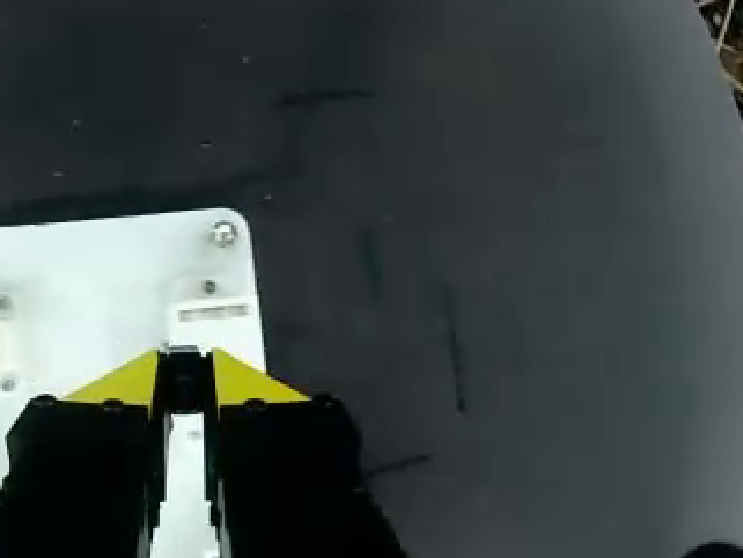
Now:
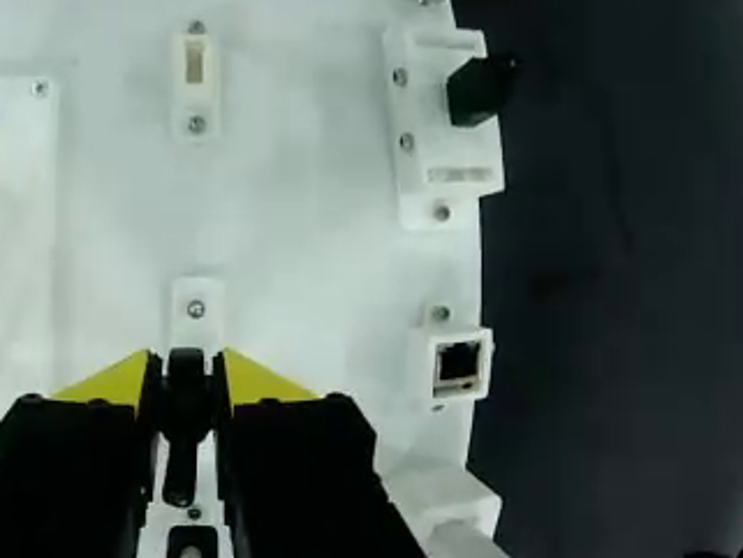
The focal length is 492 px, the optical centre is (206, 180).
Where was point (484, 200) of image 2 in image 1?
hidden
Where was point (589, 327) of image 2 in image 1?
[412, 515]
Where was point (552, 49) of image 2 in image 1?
[371, 259]
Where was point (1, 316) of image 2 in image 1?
out of view
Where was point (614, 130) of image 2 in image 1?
[449, 326]
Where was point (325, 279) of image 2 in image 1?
hidden
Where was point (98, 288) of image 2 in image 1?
out of view
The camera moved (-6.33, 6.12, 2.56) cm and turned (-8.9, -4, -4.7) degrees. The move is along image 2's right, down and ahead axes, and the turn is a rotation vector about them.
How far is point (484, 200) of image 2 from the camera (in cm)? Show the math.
Match in image 1: hidden, so can't triangulate
Depth ≈ 14.9 cm
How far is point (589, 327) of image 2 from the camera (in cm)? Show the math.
Match in image 1: (412, 515)
Lens distortion: too large to triangulate
Depth ≈ 14.0 cm
